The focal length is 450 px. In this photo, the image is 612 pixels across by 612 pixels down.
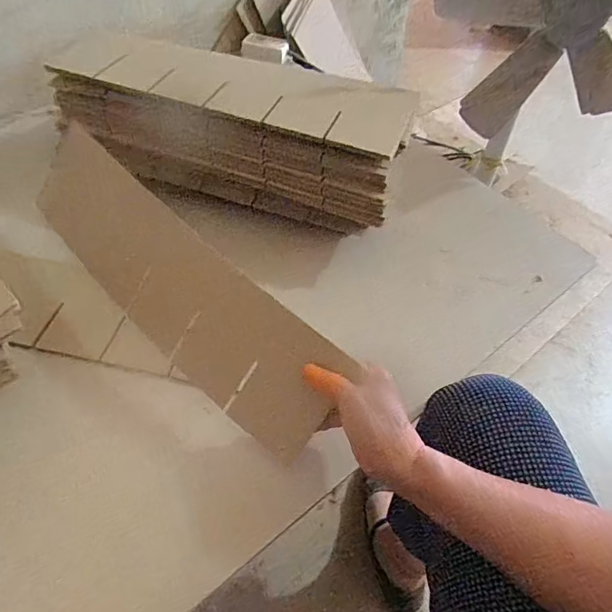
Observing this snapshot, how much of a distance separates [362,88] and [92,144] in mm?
317

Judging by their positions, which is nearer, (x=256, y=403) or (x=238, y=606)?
(x=256, y=403)

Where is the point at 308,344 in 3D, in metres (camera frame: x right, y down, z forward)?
(0.002, 0.034, 0.392)

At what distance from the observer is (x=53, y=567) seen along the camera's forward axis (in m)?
0.38

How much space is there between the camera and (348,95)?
54.4cm

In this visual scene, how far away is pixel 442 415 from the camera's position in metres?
0.45

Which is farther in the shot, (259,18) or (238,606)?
(259,18)

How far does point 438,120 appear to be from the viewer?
4.874 feet

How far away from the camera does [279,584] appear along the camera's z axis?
28.14 inches

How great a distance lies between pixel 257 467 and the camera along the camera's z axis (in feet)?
1.40

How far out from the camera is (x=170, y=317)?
0.45m

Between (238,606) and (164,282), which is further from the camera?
(238,606)

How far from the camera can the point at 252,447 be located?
43.4 cm

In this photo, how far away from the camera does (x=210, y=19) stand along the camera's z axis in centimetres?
85.3

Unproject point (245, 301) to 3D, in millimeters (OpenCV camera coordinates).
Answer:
(-55, -4, 410)

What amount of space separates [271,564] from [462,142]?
1.24 meters

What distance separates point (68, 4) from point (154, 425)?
700mm

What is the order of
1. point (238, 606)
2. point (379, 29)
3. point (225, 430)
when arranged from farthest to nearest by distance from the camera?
point (379, 29) → point (238, 606) → point (225, 430)

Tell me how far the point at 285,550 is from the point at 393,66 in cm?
119.8

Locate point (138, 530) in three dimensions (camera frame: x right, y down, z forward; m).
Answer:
(-0.149, 0.199, 0.399)

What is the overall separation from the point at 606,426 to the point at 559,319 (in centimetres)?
24.3

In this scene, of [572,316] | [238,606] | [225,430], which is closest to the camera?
[225,430]

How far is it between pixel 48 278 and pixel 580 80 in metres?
0.80
